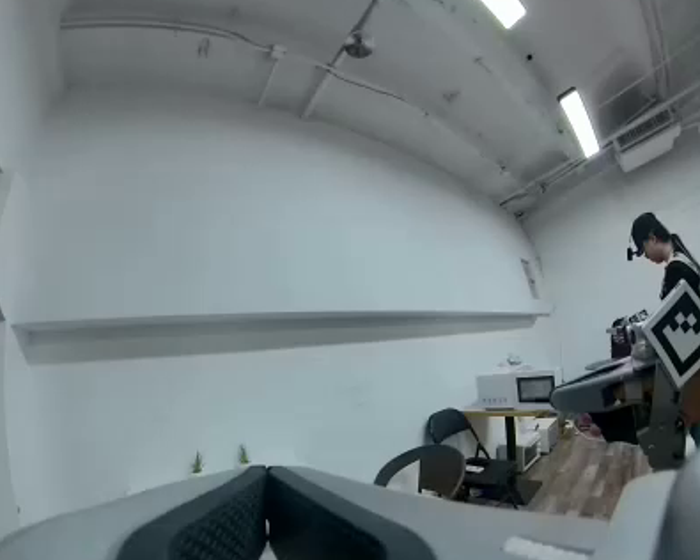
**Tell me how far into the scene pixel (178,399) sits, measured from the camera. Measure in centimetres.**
Looks like 92.8 cm.

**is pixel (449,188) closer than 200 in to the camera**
yep

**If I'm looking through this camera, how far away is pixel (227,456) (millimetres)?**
950 mm from the camera.

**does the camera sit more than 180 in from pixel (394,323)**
nope

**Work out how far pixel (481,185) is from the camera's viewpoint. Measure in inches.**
About 147.2 in from the camera.

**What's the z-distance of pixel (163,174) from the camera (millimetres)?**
Somewhere near 1175 mm.

